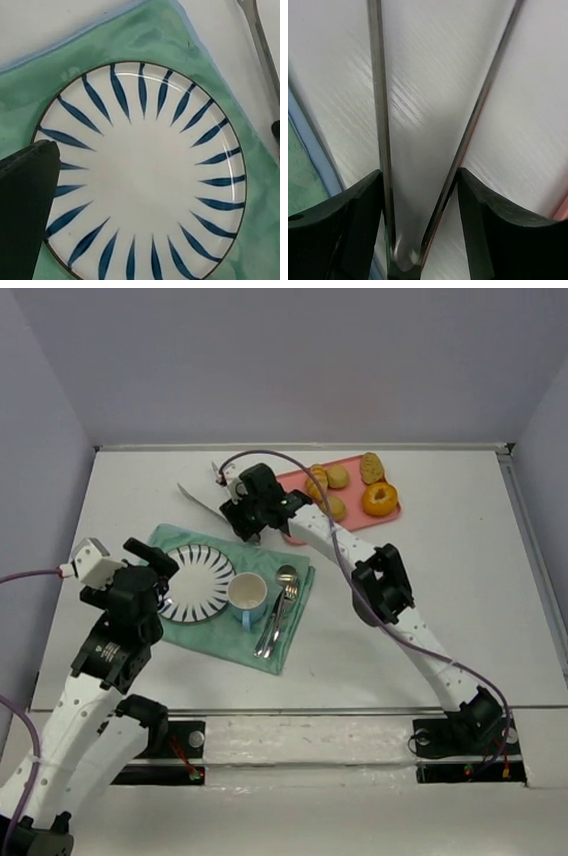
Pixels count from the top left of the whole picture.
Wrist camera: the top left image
How distant is the blue-striped plate at pixel (141, 176) from the point at (235, 167)? Round it. Answer: around 0.10 metres
Which one is more distant from the lens: the point at (171, 257) or the point at (5, 185)? Answer: the point at (171, 257)
Could you estimate how far the blue-striped plate at pixel (141, 176) is from the camera? Round it. Answer: around 0.35 metres
Compute the depth difference, the point at (238, 2) minus the point at (67, 178). Round it. Answer: around 0.13 metres
the point at (259, 171) vs the point at (125, 185), which is further away Answer: the point at (259, 171)
Between the point at (259, 171) and the point at (171, 257), what's the distance? Round it. Answer: around 0.13 metres
From this vantage point, how far off is the point at (235, 167)? Round it. Answer: around 0.39 metres
How long would a straight line from the point at (238, 2) to the point at (125, 185) be? Round it. Answer: around 0.26 metres
